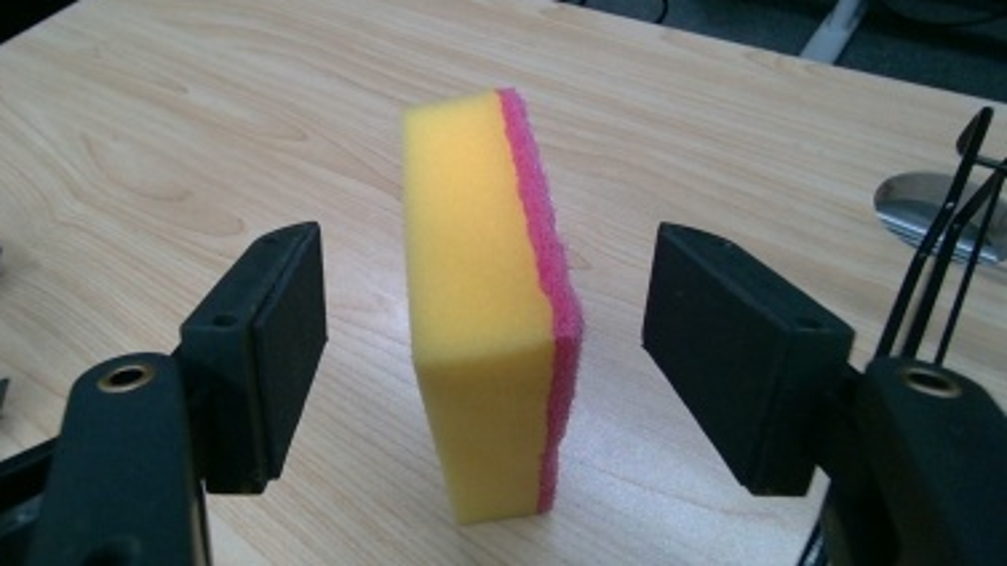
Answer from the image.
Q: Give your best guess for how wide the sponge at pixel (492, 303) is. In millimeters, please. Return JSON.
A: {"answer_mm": 28}
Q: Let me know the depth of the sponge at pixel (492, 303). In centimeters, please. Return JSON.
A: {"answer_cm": 9.9}
